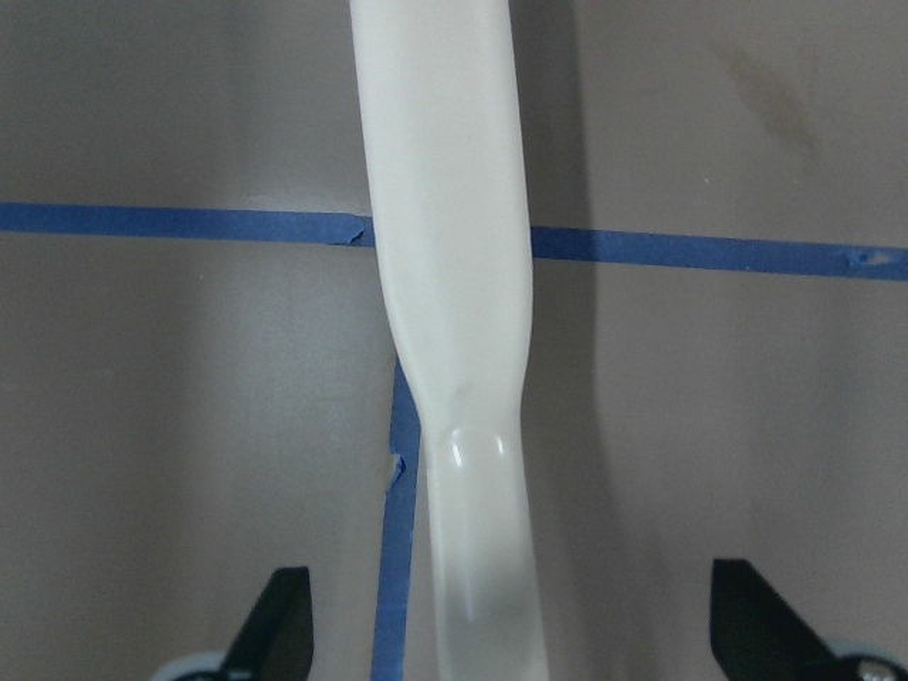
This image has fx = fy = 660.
How far must I push the gripper forward so the fingertips line up with the brush handle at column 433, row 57 (metres)?
Answer: 0.012 m.
Lateral offset, tool tip to the brush handle (metres)?
Answer: Left by 0.017 m.
In the wrist cam view, is the brush handle up or down from where the gripper points, and by how much (metres)?
Answer: Up by 0.125 m.
